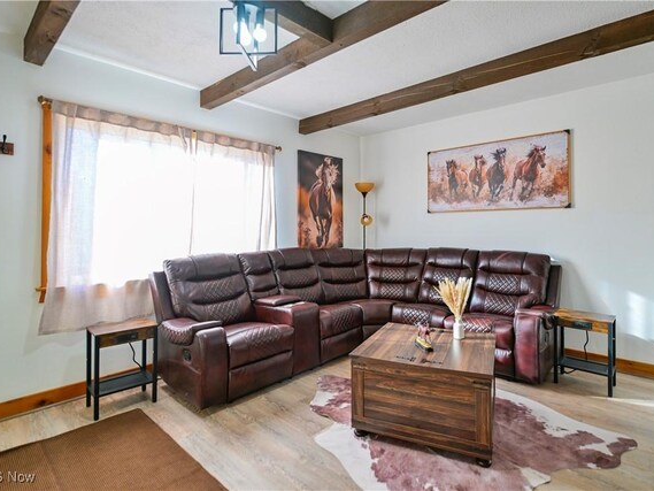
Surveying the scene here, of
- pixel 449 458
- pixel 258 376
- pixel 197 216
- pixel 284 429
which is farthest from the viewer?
pixel 197 216

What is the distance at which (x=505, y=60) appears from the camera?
284cm

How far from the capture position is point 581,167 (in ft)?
11.5

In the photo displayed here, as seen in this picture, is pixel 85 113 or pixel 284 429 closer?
pixel 284 429

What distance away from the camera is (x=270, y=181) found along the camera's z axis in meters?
4.11

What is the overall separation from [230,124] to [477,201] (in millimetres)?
2875

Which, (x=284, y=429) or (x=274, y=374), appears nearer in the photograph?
(x=284, y=429)

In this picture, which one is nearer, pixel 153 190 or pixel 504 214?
pixel 153 190

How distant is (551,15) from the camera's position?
2.29 metres

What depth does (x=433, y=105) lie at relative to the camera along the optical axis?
3.95 m

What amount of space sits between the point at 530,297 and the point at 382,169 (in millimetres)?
2609

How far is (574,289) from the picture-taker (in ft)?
11.6

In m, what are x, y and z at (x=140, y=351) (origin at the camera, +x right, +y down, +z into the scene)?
(-1.60, 0.91, 3.20)

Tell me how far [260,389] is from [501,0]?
316cm

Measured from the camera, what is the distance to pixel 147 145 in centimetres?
318

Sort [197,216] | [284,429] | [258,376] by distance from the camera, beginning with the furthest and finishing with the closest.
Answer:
[197,216] > [258,376] > [284,429]

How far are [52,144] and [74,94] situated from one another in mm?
438

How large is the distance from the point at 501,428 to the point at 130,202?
10.6 ft

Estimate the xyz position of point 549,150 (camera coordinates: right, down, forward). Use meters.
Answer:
(2.29, -0.98, 3.66)

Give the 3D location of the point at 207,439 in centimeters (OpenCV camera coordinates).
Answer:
(-73, 119, 225)

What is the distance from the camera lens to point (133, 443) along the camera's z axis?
2222mm

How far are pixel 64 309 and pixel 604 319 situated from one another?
4.14 meters

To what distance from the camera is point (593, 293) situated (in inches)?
135
